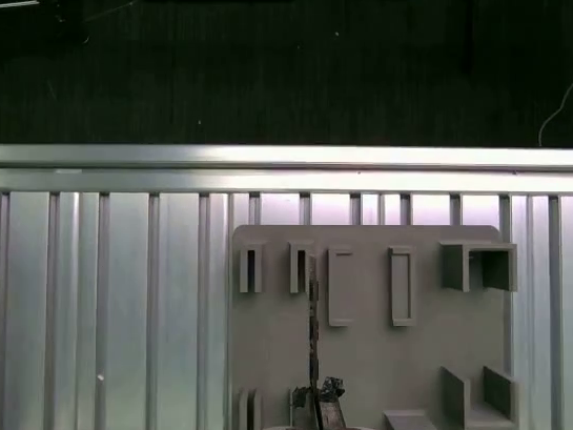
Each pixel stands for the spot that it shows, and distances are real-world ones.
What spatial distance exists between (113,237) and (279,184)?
13.6cm

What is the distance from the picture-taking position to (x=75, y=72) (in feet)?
3.831

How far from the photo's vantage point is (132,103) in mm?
1162

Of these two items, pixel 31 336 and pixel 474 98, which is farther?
pixel 474 98

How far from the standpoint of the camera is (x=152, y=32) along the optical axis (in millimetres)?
1177

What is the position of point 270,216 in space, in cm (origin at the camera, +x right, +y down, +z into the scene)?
(-1.2, 0.1, 32.7)

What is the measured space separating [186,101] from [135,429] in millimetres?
987

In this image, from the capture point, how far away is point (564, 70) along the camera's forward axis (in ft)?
3.931

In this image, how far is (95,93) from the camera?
116.4 cm

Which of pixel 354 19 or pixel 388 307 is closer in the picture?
pixel 388 307

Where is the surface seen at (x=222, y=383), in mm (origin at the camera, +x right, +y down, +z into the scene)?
(-50, 130, 317)

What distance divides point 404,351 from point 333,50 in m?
1.036

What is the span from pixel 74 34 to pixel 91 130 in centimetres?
27.9

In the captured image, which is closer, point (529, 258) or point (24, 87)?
point (529, 258)

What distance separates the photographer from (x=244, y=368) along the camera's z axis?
313 millimetres

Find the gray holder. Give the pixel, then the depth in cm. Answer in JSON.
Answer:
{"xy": [373, 363], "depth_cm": 31.3}

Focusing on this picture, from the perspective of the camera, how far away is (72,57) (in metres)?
1.170

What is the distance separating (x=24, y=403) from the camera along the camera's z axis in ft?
1.034
